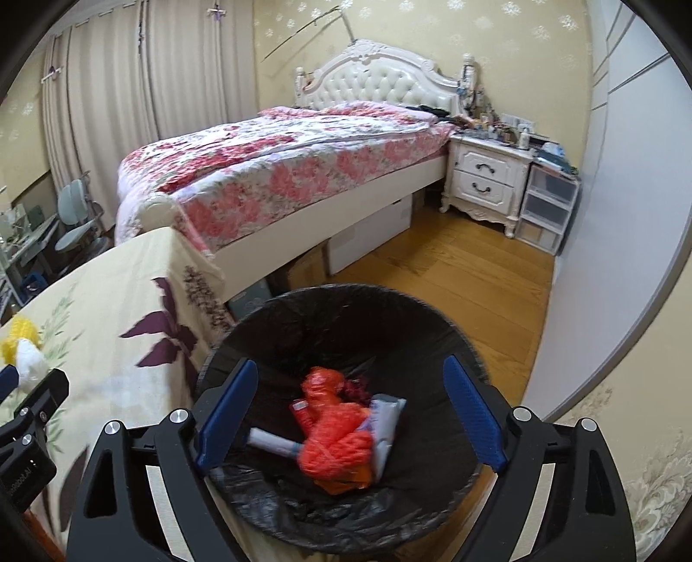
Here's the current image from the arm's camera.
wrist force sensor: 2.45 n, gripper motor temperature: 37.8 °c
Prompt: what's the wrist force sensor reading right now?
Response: the wrist force sensor reads 2.45 n.

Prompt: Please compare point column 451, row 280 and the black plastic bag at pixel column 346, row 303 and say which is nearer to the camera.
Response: black plastic bag at pixel column 346, row 303

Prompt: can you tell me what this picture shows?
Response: it's a bedroom seen from a gripper's camera, with a black-lined bin holding some trash up close, a table with a patterned cloth beside it, and a floral bed and a white nightstand behind.

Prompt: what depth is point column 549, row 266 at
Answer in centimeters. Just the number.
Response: 125.4

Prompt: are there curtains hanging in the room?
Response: yes, there are long beige curtains hanging behind the bed.

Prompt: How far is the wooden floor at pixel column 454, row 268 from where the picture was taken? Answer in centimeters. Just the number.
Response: 125.9

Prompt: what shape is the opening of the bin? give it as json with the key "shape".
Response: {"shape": "round"}

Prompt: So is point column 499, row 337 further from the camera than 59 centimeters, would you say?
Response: yes

